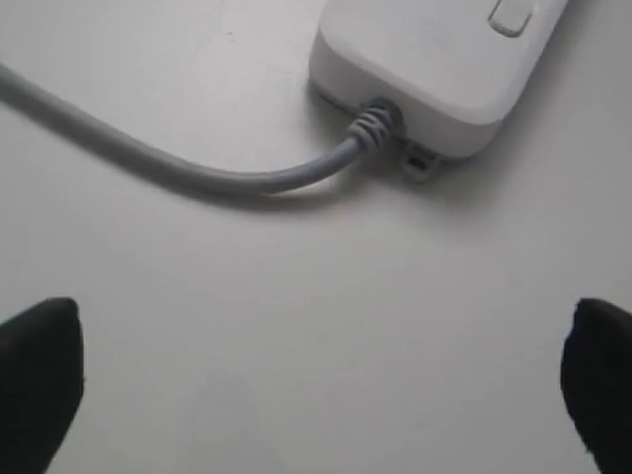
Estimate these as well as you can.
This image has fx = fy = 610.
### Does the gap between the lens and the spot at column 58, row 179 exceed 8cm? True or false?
True

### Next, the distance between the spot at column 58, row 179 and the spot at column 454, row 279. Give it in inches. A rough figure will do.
5in

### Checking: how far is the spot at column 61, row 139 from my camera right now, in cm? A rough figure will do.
20cm

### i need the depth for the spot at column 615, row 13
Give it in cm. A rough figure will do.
25cm

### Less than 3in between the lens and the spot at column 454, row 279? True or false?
False

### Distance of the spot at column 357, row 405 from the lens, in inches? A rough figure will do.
7in

